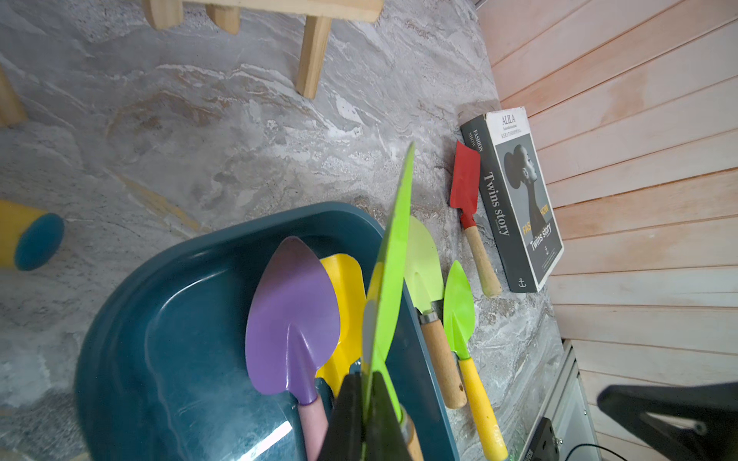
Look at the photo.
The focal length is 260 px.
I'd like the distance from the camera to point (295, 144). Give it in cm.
22.3
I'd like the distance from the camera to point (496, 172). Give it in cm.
39.1
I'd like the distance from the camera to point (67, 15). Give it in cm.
14.5
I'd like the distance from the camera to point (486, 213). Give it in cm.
42.4
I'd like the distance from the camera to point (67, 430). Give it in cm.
12.5
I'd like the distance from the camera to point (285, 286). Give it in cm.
16.6
